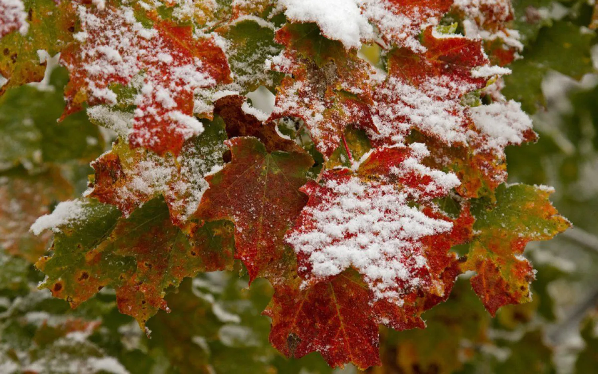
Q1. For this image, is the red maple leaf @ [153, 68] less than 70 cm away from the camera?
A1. yes

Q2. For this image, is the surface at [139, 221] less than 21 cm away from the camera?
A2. no

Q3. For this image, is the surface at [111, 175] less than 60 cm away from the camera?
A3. yes

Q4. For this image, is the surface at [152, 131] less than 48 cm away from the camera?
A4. yes

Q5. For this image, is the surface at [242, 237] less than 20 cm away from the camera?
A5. no

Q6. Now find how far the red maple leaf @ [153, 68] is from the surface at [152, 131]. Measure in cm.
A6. 2.8

